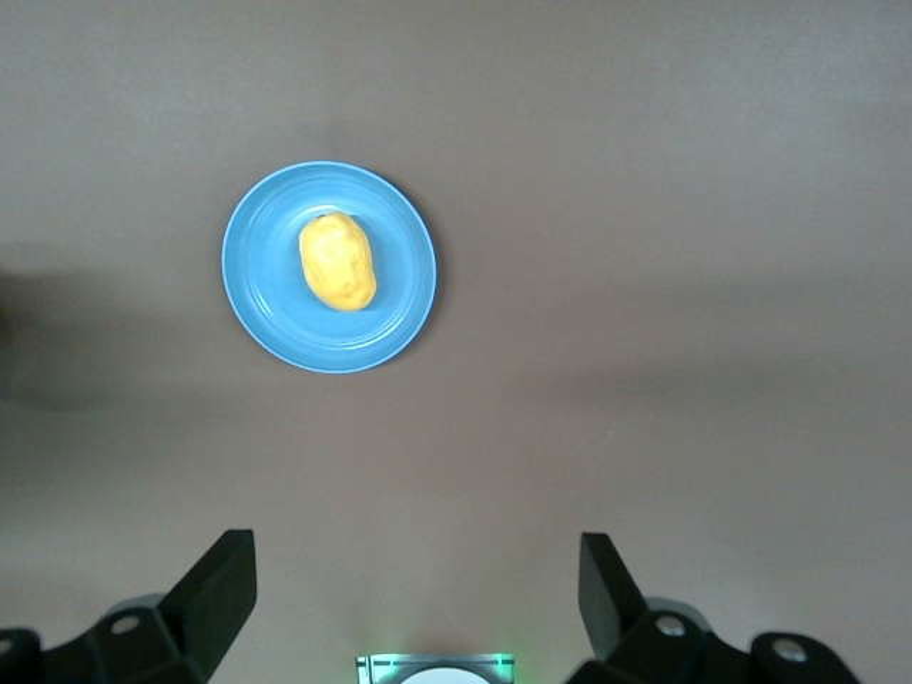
Which direction, right or left, do you sweep the yellow potato to get it farther from the gripper, as the camera sees it?
Answer:
Left
Measuring the yellow potato's sideways offset from the gripper along the camera's left-to-right axis, is it positive or negative?
Answer:
Negative
Gust hitting the blue plate at [311, 335] on its outward-facing side: would it move right or left in the photo?
Answer:
Right
